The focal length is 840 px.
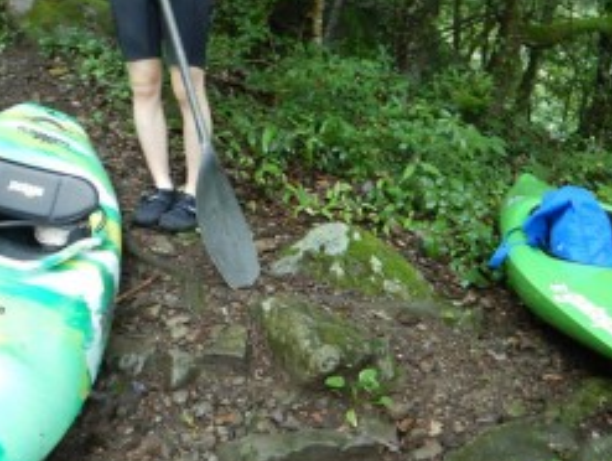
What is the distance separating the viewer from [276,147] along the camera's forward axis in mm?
4458

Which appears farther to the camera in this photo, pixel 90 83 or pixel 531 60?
pixel 531 60

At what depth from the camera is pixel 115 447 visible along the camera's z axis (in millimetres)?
2826

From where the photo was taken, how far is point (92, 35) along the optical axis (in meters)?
5.56

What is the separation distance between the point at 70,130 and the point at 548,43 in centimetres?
501

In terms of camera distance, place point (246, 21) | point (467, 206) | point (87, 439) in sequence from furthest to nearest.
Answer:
1. point (246, 21)
2. point (467, 206)
3. point (87, 439)

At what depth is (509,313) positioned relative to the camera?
12.8 feet

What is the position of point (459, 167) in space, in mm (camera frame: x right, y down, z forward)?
(896, -374, 4829)

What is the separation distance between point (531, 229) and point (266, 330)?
4.78 feet

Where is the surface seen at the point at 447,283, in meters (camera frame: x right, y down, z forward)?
(0.68, 0.24, 4.05)

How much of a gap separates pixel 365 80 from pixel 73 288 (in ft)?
9.26

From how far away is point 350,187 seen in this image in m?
4.43

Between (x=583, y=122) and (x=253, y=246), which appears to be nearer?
(x=253, y=246)

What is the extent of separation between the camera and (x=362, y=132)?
15.3ft

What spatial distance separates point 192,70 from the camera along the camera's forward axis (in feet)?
11.3

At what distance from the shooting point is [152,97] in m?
3.53

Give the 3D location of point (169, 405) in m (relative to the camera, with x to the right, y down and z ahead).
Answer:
(-0.46, 0.57, 2.98)

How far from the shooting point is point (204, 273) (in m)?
3.53

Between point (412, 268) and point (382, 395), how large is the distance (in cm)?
93

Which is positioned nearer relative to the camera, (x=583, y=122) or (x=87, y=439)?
(x=87, y=439)

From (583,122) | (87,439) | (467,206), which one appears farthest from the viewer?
(583,122)

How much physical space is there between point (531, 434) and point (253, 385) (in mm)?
960

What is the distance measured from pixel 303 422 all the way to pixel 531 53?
8.59m
